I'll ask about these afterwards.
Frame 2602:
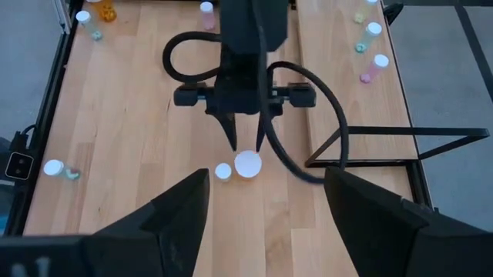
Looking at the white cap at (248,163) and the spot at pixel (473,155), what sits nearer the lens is the white cap at (248,163).
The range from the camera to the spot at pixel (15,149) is 434 mm.
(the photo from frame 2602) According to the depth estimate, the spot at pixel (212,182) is 471 mm from the camera.
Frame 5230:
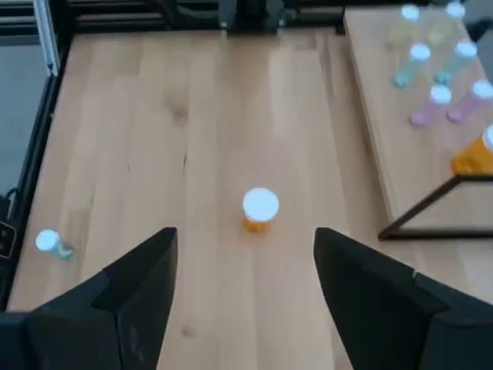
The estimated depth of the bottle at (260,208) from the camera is 421 mm.
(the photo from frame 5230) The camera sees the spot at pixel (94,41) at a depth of 614 mm.
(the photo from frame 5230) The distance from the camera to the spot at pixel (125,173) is 503 mm.
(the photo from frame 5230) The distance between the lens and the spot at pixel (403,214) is 414 mm.
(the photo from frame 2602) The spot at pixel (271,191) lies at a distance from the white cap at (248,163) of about 91 mm.
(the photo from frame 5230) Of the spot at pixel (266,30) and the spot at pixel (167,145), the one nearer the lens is the spot at pixel (167,145).
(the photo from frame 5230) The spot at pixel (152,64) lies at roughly 598 mm from the camera.
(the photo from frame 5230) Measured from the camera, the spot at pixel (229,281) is 448 mm away.
